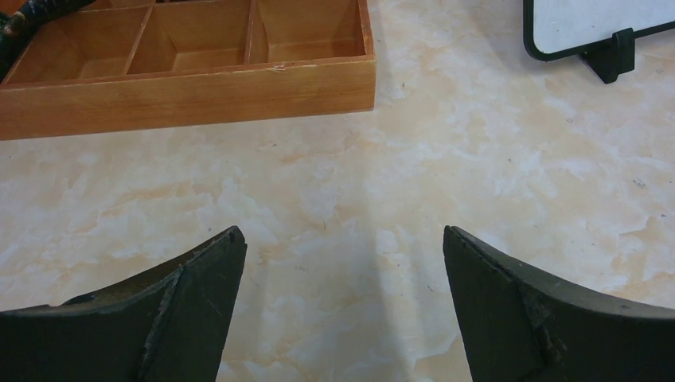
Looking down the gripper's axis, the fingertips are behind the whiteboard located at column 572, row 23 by 6.9 in.
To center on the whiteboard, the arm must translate right.
